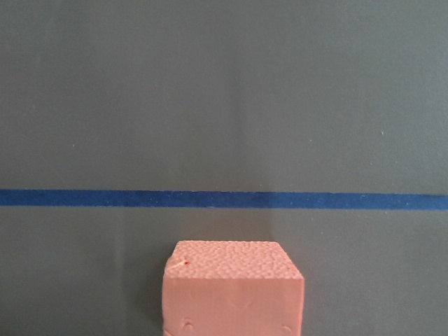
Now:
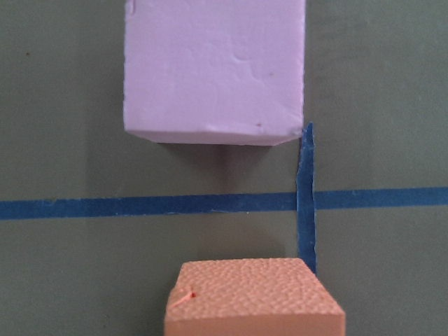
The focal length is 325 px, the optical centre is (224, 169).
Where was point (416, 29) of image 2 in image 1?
[31, 42]
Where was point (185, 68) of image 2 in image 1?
out of view
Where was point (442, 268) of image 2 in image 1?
[51, 264]
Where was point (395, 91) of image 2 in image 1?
[9, 99]
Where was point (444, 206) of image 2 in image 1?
[53, 207]
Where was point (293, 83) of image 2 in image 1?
out of view
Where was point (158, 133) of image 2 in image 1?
out of view
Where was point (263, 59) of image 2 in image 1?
out of view
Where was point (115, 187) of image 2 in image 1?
out of view
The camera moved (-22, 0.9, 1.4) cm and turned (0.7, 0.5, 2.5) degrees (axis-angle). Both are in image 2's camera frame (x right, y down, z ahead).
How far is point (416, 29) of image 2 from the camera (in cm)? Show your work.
In image 1: (31, 42)
Lens distortion: small
Without the rotation = (31, 42) rotated by (-0.7, -0.5, -2.5) degrees = (23, 54)
Disparity in x = 23 - 416 = -393 px
Pixels from centre = 23 - 224 = -201 px
Depth = (focal length × move right - pixels from centre × move ahead) / disparity = (325 × (-22) - (-201) × 1.4) / (-393) = (-7150 - (-281.4)) / (-393) = -6868.6 / (-393) = 17.5 cm
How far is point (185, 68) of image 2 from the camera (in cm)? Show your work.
In image 1: out of view, so can't triangulate
Estimated depth ≈ 11.2 cm
